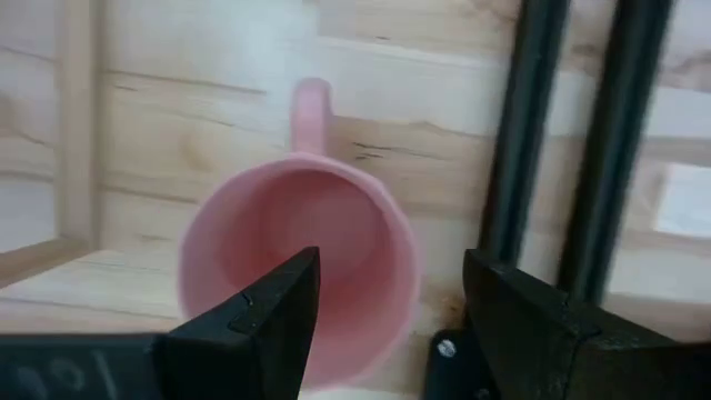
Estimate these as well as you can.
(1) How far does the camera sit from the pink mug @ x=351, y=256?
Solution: It's 9.0 in away.
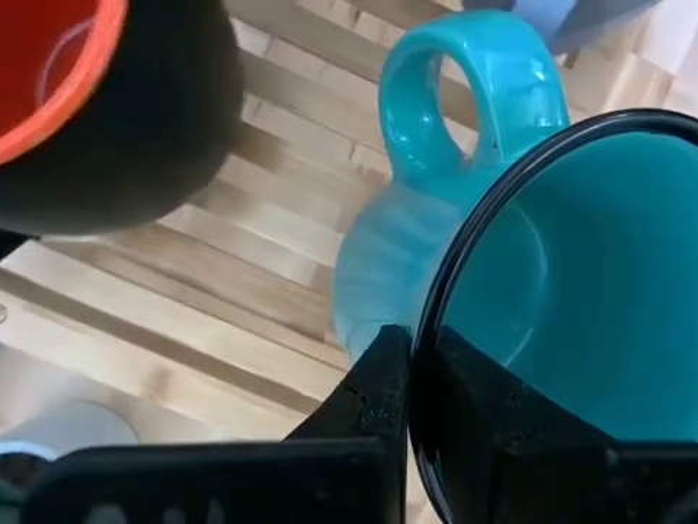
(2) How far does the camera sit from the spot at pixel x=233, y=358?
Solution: It's 9.7 in away.
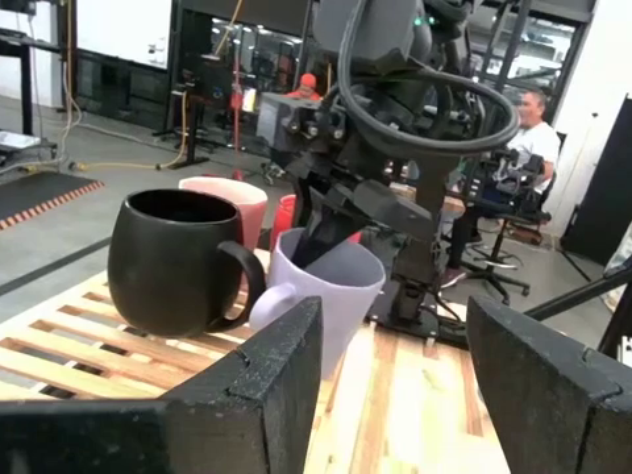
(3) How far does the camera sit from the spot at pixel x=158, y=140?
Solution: It's 232.5 in away.
